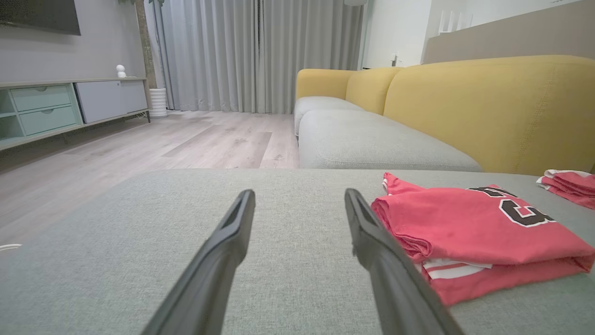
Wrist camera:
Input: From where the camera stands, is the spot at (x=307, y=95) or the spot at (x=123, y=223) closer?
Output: The spot at (x=123, y=223)
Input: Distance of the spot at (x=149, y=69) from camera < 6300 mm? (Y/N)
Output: Y
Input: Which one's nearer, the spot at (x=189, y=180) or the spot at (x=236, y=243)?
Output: The spot at (x=236, y=243)
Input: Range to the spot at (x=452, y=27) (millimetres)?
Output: Approximately 1667 mm
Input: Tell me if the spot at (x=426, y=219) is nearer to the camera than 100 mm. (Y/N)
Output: N
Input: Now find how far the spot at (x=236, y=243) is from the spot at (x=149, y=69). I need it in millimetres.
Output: Approximately 3550 mm
